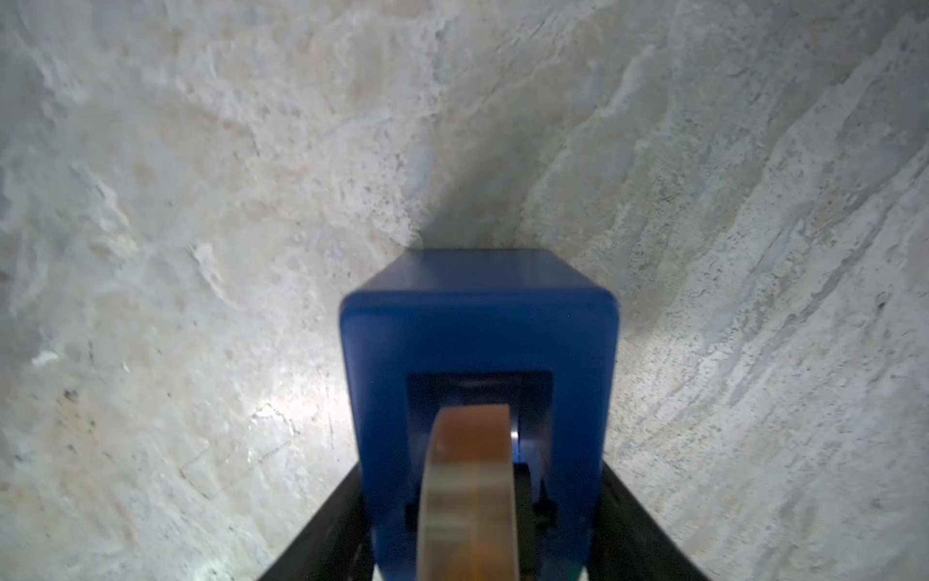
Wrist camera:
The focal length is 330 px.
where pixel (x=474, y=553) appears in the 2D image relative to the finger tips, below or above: Below.
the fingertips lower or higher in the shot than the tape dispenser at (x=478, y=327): Lower.
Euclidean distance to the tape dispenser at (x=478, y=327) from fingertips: 2 inches.
